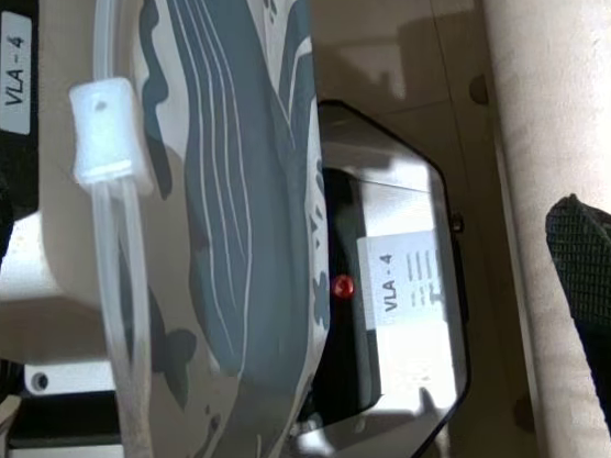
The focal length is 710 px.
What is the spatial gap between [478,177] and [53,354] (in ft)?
2.494

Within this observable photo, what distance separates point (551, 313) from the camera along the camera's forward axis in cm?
27.7

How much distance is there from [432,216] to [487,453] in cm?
36.6

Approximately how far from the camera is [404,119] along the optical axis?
105.6cm

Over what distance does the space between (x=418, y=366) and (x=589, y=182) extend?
509 mm

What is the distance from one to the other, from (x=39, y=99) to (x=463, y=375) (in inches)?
24.19

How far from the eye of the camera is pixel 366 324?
0.774m

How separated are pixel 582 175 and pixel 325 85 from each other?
2.808ft

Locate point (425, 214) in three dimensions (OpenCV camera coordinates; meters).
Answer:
(0.126, -0.016, 0.783)

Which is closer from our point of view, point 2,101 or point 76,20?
point 2,101

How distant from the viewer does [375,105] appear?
1073 millimetres

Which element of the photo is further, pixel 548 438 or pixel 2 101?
pixel 548 438

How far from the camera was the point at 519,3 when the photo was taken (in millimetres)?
296

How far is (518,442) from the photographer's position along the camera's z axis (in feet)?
3.122

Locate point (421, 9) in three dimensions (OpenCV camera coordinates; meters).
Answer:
(0.169, -0.329, 1.083)

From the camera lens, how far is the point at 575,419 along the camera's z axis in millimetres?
266

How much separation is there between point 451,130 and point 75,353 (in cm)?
76.7

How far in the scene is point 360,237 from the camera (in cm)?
79.5

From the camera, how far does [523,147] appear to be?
0.293m

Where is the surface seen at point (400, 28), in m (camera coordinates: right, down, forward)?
(0.139, -0.302, 1.085)
